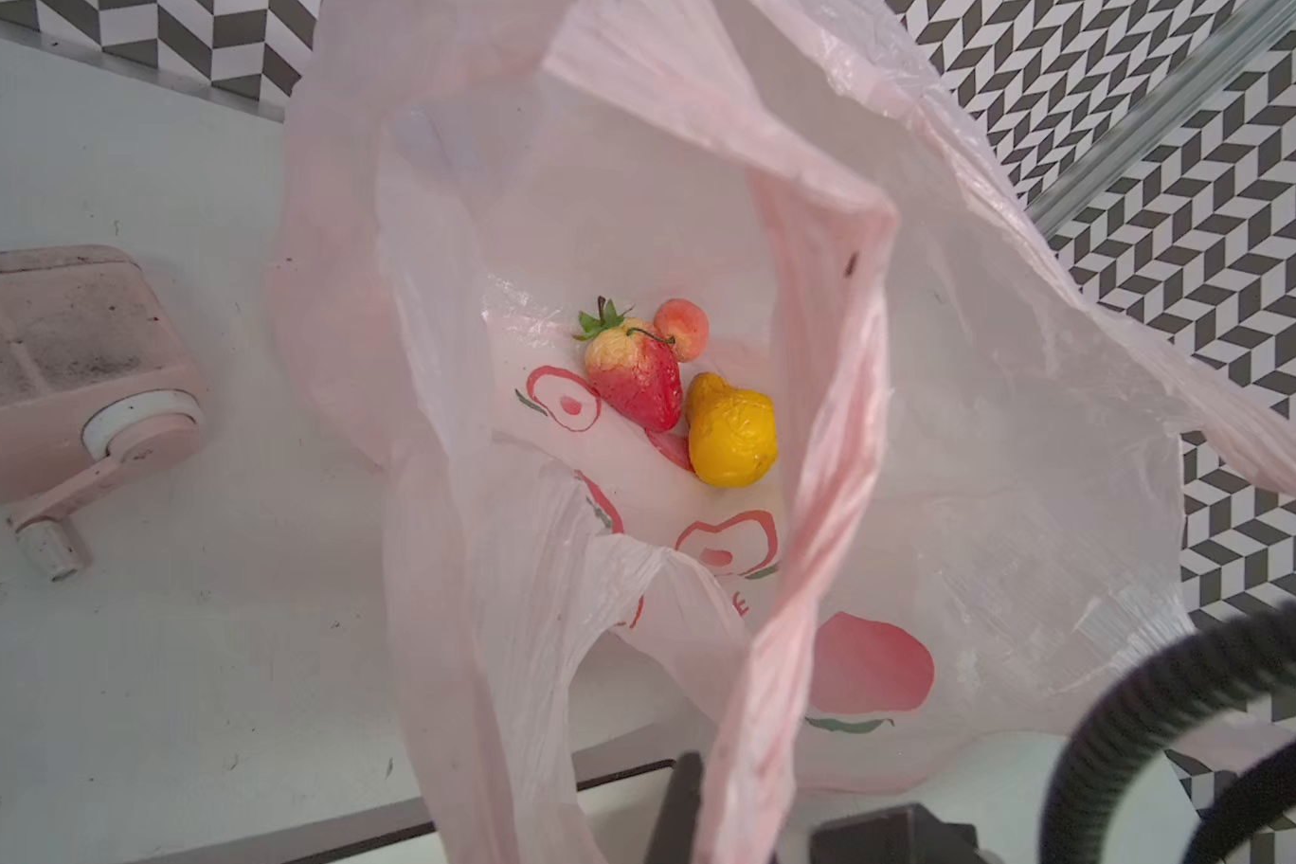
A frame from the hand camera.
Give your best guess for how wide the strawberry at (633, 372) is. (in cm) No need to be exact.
6 cm
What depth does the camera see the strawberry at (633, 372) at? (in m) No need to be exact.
0.41 m
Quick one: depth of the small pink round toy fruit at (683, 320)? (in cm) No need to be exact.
43 cm
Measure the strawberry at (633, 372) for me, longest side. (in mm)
81 mm
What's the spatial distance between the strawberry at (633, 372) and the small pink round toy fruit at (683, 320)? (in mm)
50 mm
